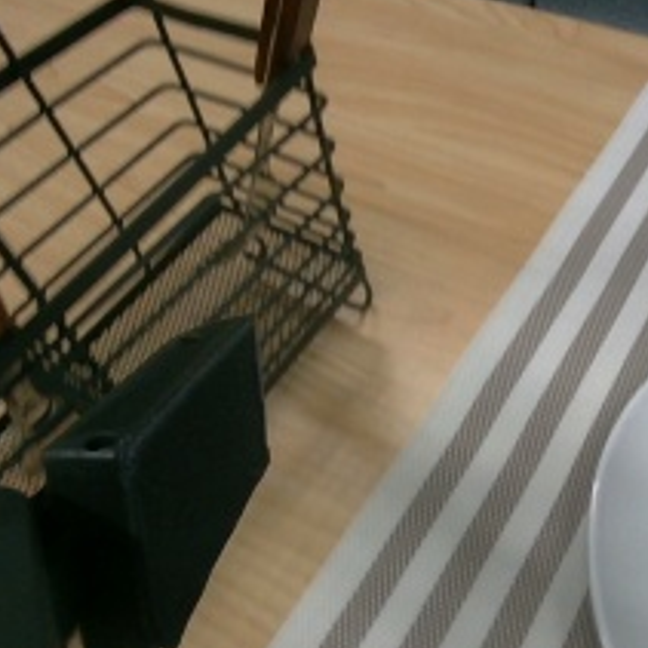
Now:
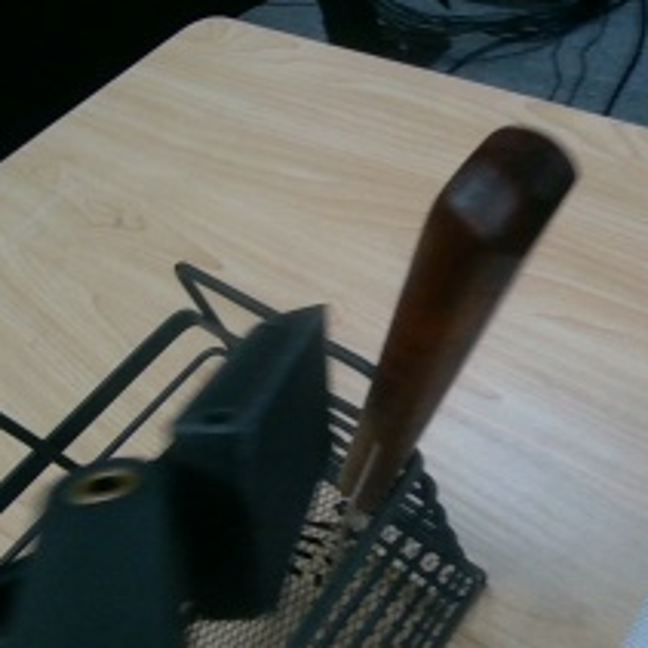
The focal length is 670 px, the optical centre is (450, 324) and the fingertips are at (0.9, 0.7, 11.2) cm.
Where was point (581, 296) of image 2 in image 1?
[457, 117]
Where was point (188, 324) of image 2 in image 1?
[127, 5]
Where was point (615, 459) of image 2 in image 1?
[477, 219]
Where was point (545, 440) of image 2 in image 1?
[421, 210]
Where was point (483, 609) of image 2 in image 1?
[370, 321]
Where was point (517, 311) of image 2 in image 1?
[404, 129]
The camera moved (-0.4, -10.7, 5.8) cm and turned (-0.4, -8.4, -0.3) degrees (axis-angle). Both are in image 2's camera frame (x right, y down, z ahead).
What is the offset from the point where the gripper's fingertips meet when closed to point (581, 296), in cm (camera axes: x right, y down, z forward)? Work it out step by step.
Same point in image 1: (457, 117)
Lens distortion: small
Corrected for the turn = (457, 117) rotated by (0.4, 8.4, 0.3) degrees = (557, 110)
Disparity in y = 110 − 296 = -186 px
Pixels from centre = 110 − 324 = -214 px
Depth = (focal length × move down − pixels from centre × move ahead) ÷ disparity = (670 × (-10.7) − (-214) × 5.8) ÷ (-186) = (-7169 − (-1241.2)) ÷ (-186) = -5927.8 ÷ (-186) = 31.9 cm
Right of the camera = (x − centre x) × depth ÷ focal length = (581 − 450) × 31.9 ÷ 670 = 6.2 cm
Down from the camera = (y − centre y) × depth ÷ focal length = (296 − 324) × 31.9 ÷ 670 = -1.3 cm
From the fingertips = (right, down, depth) − fingertips = (6.2, -1.3, 31.9) − (0.9, 0.7, 11.2) = (5.3, -2.0, 20.7) cm
Between the fingers? no
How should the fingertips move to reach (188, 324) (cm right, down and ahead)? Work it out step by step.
Same point in image 1: (127, 5)
Lens distortion: small
Corrected for the turn = (127, 5) rotated by (0.4, 8.4, 0.3) degrees = (242, 16)
Disparity in y = 16 − 324 = -308 px
Pixels from centre = 16 − 324 = -308 px
Depth = (focal length × move down − pixels from centre × move ahead) ÷ disparity = (670 × (-10.7) − (-308) × 5.8) ÷ (-308) = (-7169 − (-1786.4)) ÷ (-308) = -5382.6 ÷ (-308) = 17.5 cm
Right of the camera = (x − centre x) × depth ÷ focal length = (188 − 450) × 17.5 ÷ 670 = -6.8 cm
Down from the camera = (y − centre y) × depth ÷ focal length = (324 − 324) × 17.5 ÷ 670 = 0.0 cm
From the fingertips = (right, down, depth) − fingertips = (-6.8, 0.0, 17.5) − (0.9, 0.7, 11.2) = (-7.7, -0.7, 6.3) cm
Between the fingers? no
